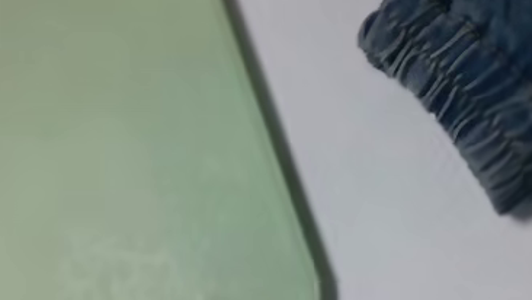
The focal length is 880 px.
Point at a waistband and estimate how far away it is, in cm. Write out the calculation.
Location: (483, 98)
Edge pixels: (438, 118), (509, 57)
Apparent span = sqrt((509 - 438)**2 + (118 - 57)**2) = 94 px
Actual span ~ 4.0 cm
Distance from the camera = focal length * actual span / apparent span = 880 * 4.0 / 94 = 37.4 cm
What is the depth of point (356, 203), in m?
0.444
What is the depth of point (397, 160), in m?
0.445
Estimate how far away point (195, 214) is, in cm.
45.0
